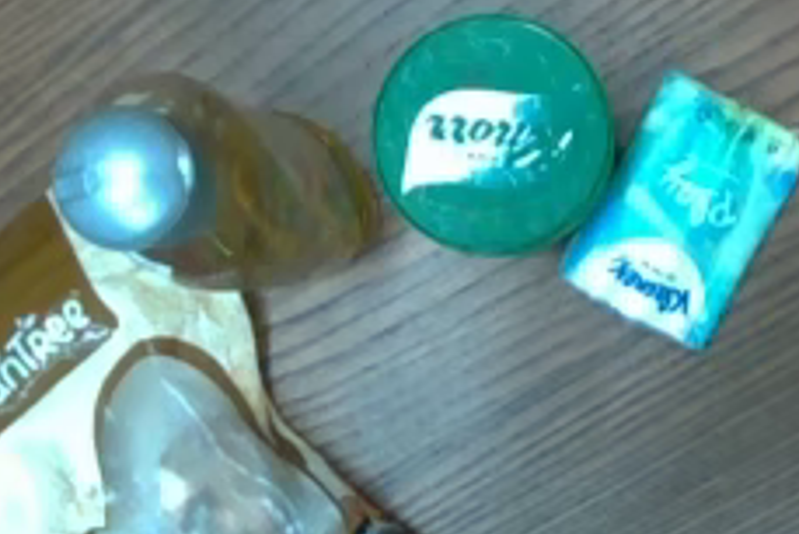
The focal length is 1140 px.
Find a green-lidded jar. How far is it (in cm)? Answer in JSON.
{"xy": [497, 141], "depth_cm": 29.9}
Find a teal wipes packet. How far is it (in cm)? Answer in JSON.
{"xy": [657, 256], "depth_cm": 35.2}
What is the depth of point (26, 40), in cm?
42.0
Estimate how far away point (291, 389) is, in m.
0.400
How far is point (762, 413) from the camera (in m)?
0.371
